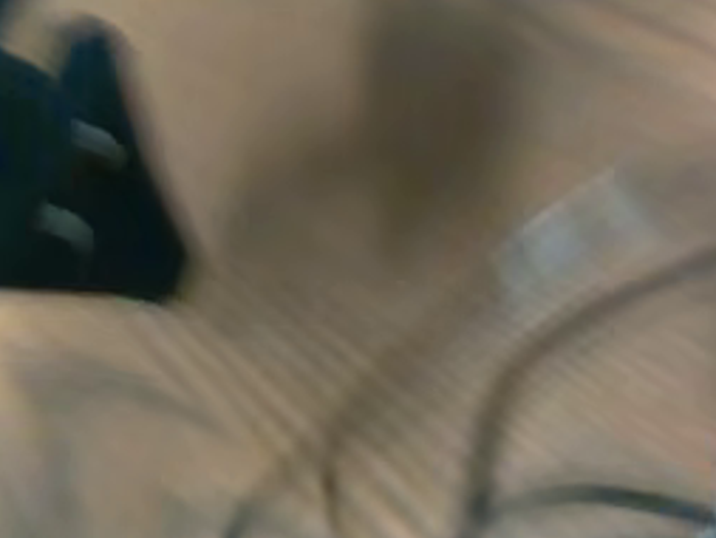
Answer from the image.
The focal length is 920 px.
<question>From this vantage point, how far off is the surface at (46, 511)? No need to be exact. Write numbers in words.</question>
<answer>Three hundred forty-one millimetres.</answer>
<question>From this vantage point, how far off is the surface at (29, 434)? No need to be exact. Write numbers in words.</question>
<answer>Three hundred sixty-three millimetres.</answer>
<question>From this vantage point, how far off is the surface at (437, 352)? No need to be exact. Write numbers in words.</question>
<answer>Three hundred six millimetres.</answer>
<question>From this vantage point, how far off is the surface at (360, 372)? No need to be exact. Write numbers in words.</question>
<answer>Three hundred fourteen millimetres.</answer>
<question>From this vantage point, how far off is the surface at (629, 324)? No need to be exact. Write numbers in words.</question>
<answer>Two hundred eighty-four millimetres.</answer>
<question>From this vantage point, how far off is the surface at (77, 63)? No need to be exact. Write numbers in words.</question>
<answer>One hundred ninety-nine millimetres.</answer>
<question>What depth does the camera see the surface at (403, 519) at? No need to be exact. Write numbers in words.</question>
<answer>Two hundred eighty-three millimetres.</answer>
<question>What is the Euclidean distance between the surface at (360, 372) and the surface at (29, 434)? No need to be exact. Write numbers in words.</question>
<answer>One hundred forty-six millimetres.</answer>
